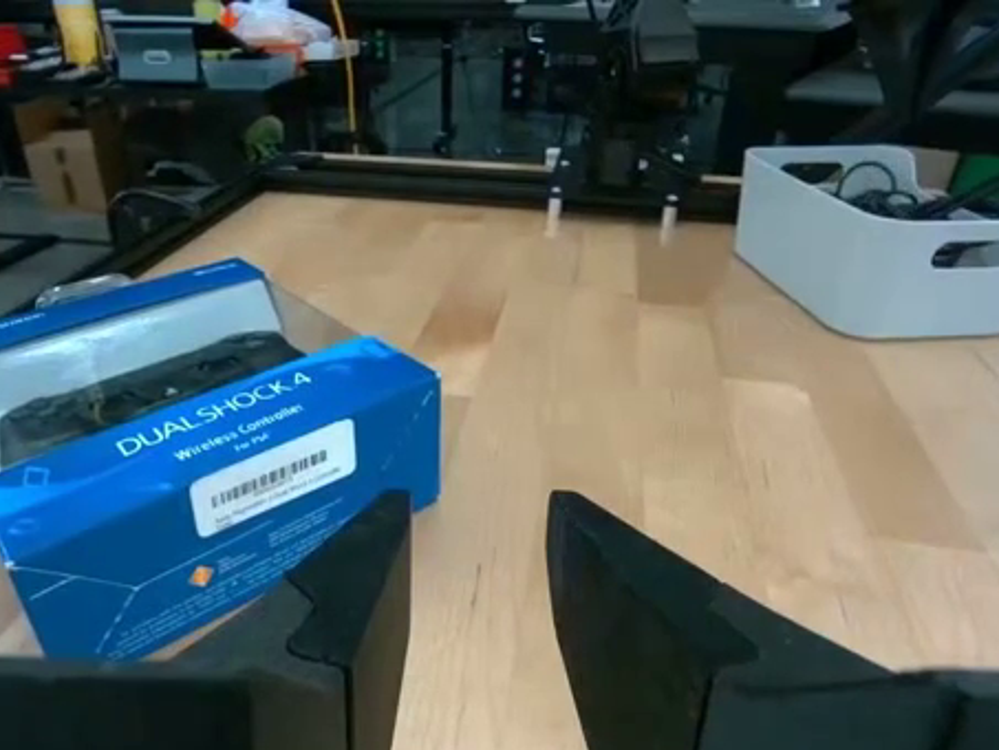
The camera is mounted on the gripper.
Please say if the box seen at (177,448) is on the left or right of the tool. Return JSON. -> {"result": "left"}
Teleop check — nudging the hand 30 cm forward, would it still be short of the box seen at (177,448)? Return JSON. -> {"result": false}
